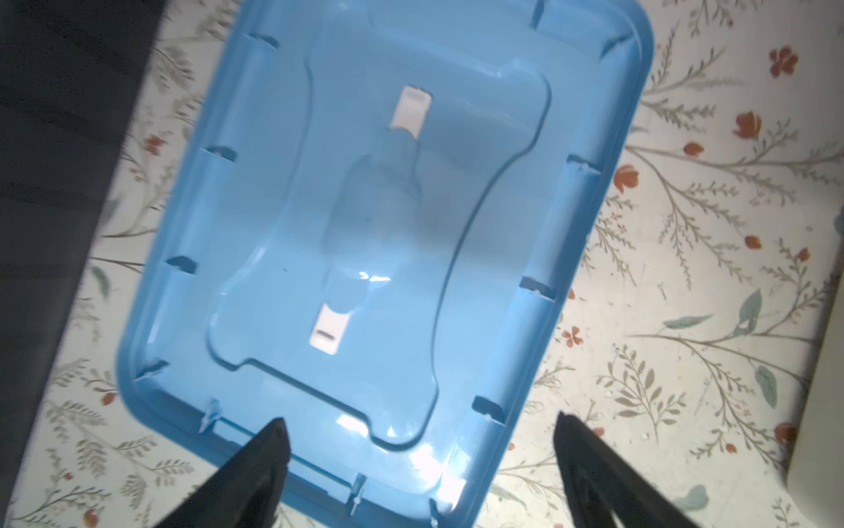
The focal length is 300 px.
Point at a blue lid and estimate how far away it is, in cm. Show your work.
Pixel: (402, 156)
Endpoints: (187, 153), (566, 295)
Size in pixels = √((566 − 187)² + (295 − 153)²) = 405 px
Actual size ≈ 25.4 cm
Depth = focal length × actual size / size in pixels = 300 × 25.4 / 405 = 18.8 cm
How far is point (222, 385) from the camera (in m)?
0.198
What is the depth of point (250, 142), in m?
0.201
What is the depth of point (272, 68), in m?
0.198
